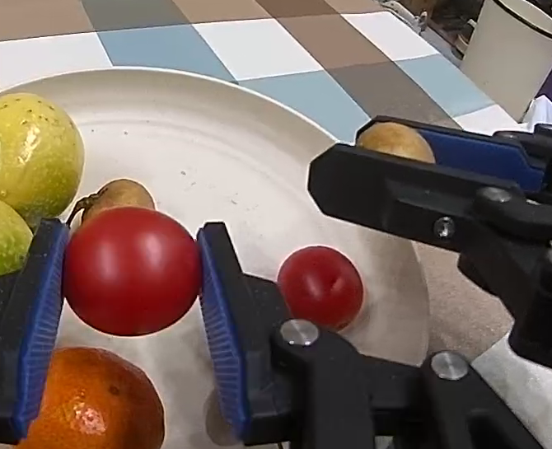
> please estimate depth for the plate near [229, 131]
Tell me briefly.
The camera sees the plate near [229, 131] at a depth of 0.231 metres.
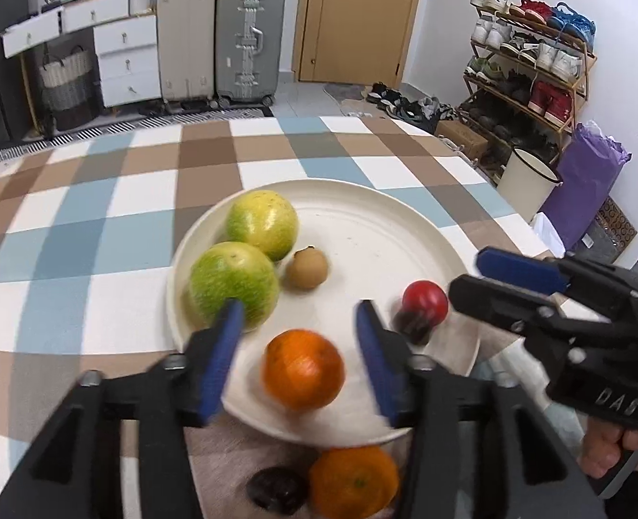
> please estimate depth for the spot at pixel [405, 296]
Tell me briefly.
The camera sees the spot at pixel [405, 296] at a depth of 0.179 metres.
